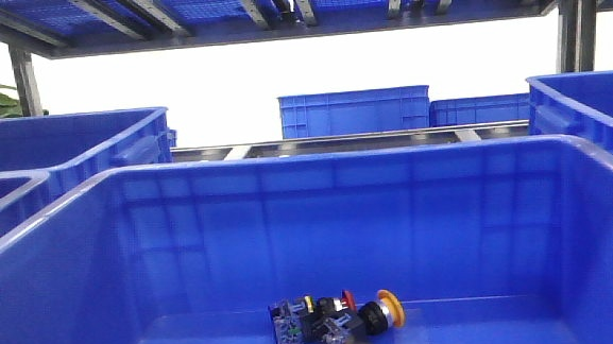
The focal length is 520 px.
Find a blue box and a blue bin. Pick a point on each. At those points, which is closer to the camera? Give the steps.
Blue box: pixel (494, 108), depth: about 186.3 cm
Blue bin: pixel (395, 108), depth: about 152.4 cm
Comparison: 152.4 < 186.3
Closer: blue bin
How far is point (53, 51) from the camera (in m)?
2.099
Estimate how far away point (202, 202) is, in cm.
49.3
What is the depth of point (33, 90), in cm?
208.1
